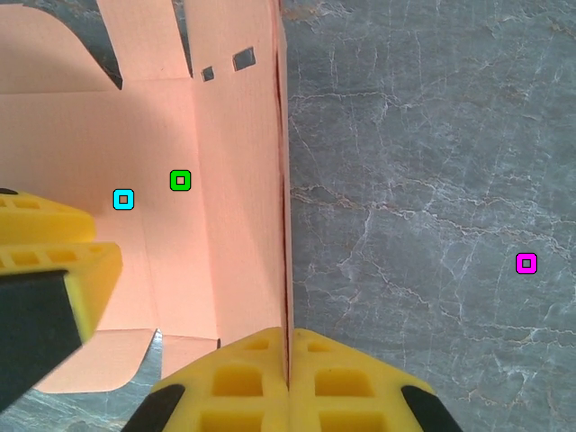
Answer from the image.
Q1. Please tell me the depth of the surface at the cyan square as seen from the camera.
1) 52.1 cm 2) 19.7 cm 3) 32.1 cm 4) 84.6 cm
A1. 2

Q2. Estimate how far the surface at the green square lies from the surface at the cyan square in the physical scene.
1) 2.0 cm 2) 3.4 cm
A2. 2

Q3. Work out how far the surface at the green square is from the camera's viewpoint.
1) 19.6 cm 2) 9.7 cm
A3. 1

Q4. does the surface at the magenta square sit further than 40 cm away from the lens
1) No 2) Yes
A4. 1

